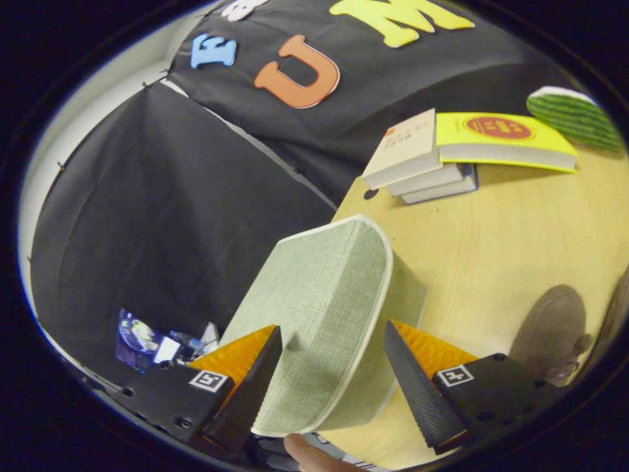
the light wooden table at pixel (513, 255) z distance from camera	205 millimeters
the point at (184, 288) or the pale green fabric-covered storage box at pixel (324, 307) farther away	The point at (184, 288)
d_depth(the point at (181, 136), the point at (333, 288))	628 millimeters
distance camera to the point at (240, 236)	953 millimeters
the light wooden table at pixel (513, 255)–the point at (464, 284) distance	93 millimeters
the point at (425, 288) depth (from camera)	283 millimeters
distant one of the point at (366, 311), the point at (464, 284)	The point at (464, 284)
